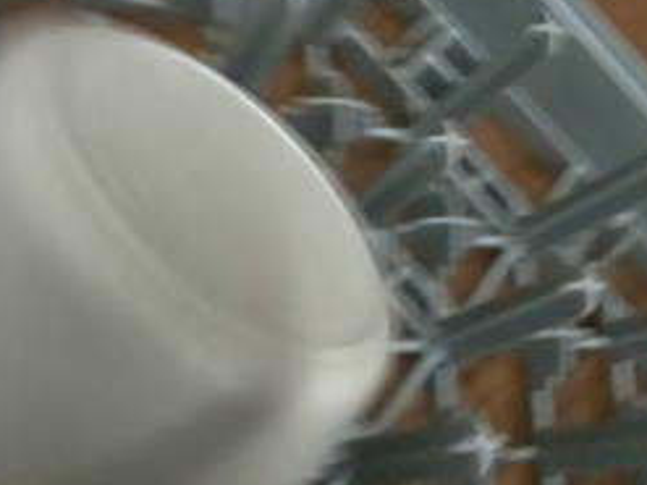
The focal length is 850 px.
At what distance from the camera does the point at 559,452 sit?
27.2 centimetres

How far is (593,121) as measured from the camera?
295 millimetres

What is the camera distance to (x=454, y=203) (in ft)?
0.971

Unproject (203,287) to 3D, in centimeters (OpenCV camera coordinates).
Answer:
(-2.1, 0.8, 15.2)

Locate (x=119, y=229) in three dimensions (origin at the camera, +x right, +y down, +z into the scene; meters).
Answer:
(-0.035, -0.002, 0.149)

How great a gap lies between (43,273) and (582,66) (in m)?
0.204

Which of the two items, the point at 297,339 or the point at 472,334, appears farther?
the point at 472,334

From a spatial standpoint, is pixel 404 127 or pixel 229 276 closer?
pixel 229 276

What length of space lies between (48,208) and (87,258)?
11 mm

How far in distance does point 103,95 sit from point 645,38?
0.614 feet

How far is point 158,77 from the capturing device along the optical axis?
16.0 centimetres

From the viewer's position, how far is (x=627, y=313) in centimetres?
30.4

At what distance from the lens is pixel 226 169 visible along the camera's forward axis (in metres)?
0.159

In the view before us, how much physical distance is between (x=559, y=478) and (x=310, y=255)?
160mm

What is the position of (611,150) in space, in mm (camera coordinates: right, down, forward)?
(103, -33, 297)

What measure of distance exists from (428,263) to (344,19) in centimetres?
8.8

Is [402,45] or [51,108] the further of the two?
[402,45]

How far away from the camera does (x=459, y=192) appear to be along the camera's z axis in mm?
298

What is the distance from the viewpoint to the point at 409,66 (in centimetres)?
29.9

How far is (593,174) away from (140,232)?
205mm

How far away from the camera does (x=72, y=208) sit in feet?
0.483
